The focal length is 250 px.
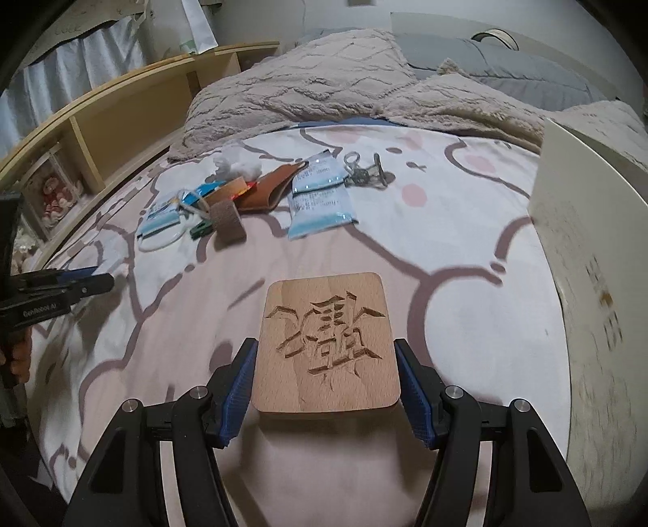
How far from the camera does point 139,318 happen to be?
176 millimetres

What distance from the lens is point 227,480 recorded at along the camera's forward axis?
0.307 ft

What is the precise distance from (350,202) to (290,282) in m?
0.144

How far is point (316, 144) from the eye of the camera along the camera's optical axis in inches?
14.49

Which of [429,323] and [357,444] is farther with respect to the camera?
[429,323]

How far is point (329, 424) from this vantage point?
11.4 cm

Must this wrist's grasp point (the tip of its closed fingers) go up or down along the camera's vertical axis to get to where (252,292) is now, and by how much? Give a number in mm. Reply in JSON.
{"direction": "up", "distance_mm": 26}

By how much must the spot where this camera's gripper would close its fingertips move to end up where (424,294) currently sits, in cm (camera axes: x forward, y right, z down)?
(3.0, 6.5, -2.6)

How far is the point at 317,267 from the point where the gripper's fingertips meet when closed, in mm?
77

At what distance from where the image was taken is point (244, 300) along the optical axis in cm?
17.8

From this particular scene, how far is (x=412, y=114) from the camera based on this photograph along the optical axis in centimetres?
38.0

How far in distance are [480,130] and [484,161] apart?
0.092m

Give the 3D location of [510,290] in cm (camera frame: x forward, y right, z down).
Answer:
(14.7, 13.5, 0.9)

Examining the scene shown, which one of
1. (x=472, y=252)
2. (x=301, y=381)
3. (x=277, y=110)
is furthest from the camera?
(x=277, y=110)

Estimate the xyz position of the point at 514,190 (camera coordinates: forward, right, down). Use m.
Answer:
(0.231, 0.235, -0.110)

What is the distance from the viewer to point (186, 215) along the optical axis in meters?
0.281

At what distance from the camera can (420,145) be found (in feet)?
1.025

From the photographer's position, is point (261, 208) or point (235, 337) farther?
point (261, 208)

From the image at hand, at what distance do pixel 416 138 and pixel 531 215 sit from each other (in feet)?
0.674

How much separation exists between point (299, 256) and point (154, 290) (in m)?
0.145

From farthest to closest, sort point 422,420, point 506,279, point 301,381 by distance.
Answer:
point 506,279 > point 301,381 > point 422,420

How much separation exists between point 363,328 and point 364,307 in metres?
0.012

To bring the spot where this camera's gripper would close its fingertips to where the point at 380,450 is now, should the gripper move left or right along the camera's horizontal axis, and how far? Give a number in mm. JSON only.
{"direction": "right", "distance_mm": 26}

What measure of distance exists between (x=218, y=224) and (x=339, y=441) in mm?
198

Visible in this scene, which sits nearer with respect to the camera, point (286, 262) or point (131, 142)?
point (286, 262)

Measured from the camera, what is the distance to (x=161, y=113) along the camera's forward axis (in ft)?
2.228

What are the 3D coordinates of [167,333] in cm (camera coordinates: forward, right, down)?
(16.4, -12.4, 4.3)
